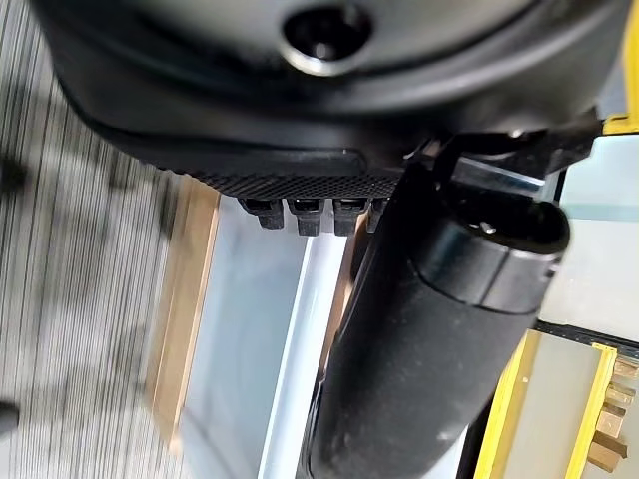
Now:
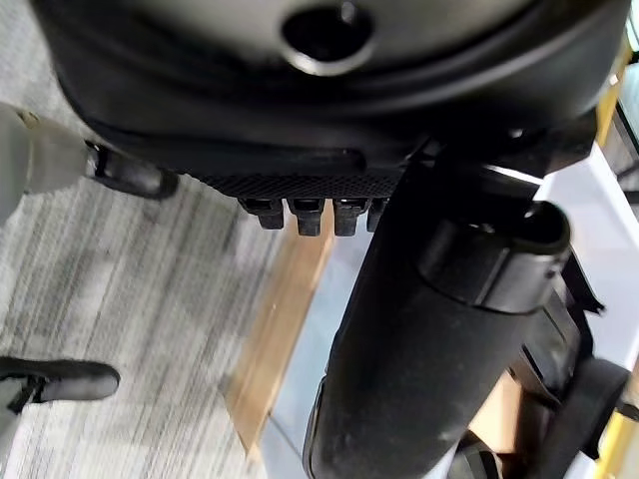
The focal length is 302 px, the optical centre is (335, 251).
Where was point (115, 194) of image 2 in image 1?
out of view
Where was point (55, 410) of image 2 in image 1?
out of view
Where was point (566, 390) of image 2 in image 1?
hidden
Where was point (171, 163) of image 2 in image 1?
on the gripper
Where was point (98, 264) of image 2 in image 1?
out of view
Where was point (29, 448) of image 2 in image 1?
out of view
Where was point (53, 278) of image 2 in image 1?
out of view
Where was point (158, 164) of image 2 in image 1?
on the gripper
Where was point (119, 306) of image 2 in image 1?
out of view
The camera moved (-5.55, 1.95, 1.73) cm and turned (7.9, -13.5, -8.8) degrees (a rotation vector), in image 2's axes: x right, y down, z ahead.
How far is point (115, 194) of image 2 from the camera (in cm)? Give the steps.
Same point in image 1: out of view, so can't triangulate
Depth by eye ≈ 50.9 cm
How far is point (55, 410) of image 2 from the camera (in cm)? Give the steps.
Same point in image 1: out of view, so can't triangulate
Depth by eye ≈ 51.8 cm
